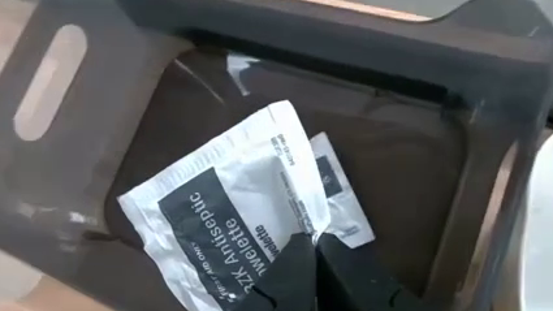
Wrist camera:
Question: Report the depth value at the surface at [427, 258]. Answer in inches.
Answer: It's roughly 7.3in from the lens.

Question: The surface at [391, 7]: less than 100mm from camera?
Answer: No.

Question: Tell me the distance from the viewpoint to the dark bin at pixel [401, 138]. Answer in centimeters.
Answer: That's 20.5cm.

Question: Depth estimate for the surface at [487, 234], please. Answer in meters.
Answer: Around 0.183m.

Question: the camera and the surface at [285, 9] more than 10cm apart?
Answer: Yes.

